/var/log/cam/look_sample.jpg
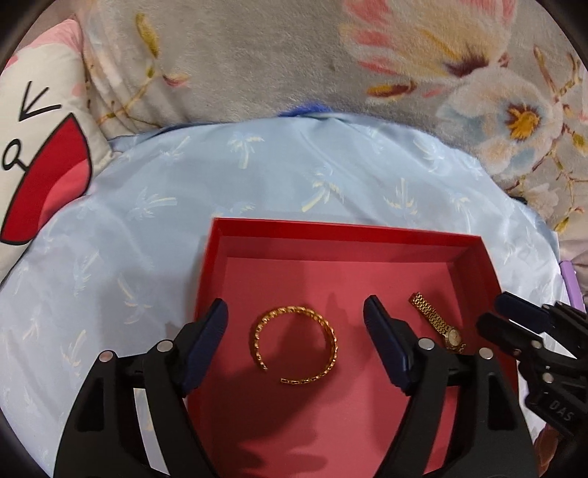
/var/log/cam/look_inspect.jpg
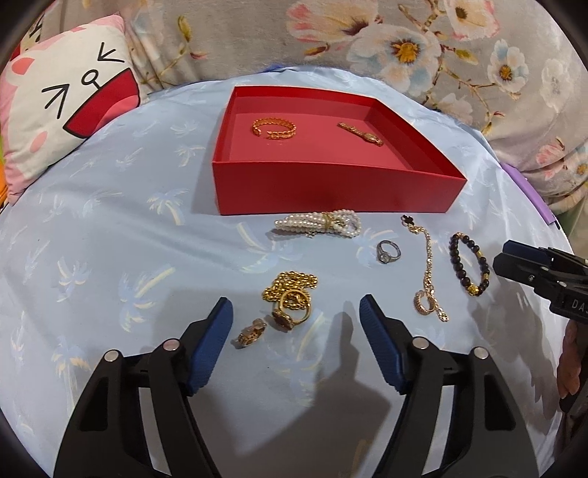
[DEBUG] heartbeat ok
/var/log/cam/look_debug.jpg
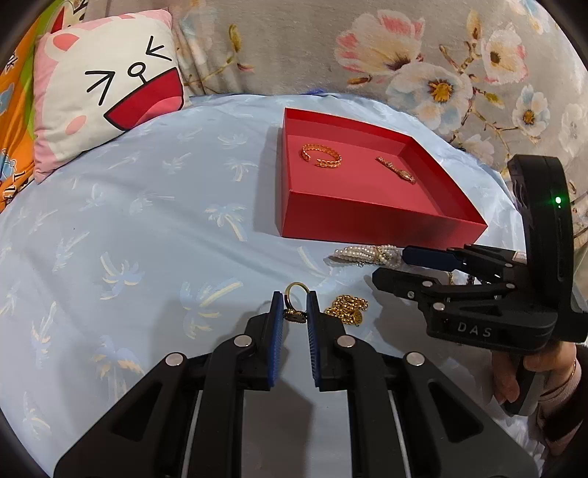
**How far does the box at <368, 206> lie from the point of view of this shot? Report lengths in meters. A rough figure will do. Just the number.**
0.17

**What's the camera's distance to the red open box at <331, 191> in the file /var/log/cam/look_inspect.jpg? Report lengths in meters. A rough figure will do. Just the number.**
0.17

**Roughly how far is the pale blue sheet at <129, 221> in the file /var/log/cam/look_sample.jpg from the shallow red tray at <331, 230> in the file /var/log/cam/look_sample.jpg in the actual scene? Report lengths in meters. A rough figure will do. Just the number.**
0.18

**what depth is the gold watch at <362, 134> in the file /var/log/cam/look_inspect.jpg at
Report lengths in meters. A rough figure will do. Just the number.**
0.30

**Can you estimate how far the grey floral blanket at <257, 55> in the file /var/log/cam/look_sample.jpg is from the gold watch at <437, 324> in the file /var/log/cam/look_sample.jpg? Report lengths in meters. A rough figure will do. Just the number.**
0.32

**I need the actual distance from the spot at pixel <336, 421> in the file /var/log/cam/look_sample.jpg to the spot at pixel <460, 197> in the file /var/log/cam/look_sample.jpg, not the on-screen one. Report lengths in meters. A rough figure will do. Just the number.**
0.27

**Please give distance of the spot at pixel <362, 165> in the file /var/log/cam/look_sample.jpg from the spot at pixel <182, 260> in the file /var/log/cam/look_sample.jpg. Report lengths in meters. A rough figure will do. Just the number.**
0.20

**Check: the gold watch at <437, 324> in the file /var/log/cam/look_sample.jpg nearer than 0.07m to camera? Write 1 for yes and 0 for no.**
0

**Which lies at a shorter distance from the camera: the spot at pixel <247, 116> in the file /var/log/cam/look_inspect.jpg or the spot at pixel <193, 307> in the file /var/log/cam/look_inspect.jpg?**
spot at pixel <193, 307> in the file /var/log/cam/look_inspect.jpg

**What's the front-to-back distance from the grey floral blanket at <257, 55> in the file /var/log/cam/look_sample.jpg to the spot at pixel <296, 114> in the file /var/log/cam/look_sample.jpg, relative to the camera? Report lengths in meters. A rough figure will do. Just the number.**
0.07

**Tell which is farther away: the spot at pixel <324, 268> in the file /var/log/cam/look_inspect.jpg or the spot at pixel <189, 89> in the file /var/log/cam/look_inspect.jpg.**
spot at pixel <189, 89> in the file /var/log/cam/look_inspect.jpg

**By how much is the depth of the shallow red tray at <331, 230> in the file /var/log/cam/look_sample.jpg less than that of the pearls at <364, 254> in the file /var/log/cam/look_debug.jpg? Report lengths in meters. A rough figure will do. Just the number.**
0.03

